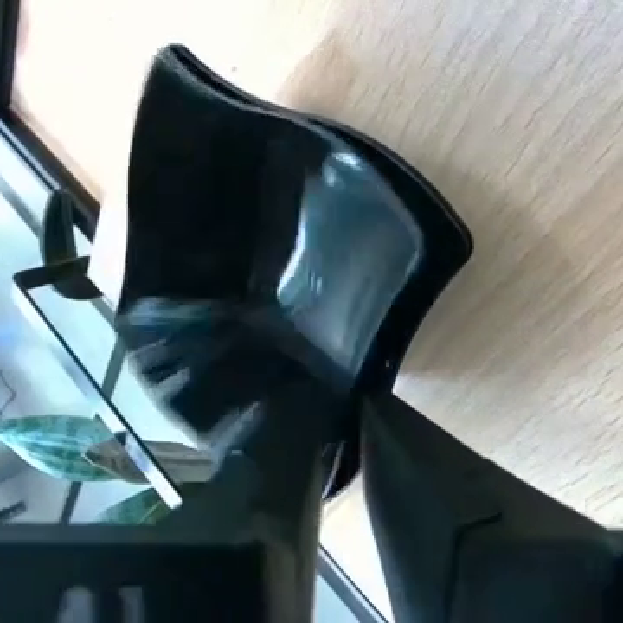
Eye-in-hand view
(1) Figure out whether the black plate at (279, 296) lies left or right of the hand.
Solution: left
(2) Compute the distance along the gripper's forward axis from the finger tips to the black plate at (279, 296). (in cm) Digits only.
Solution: 4.4
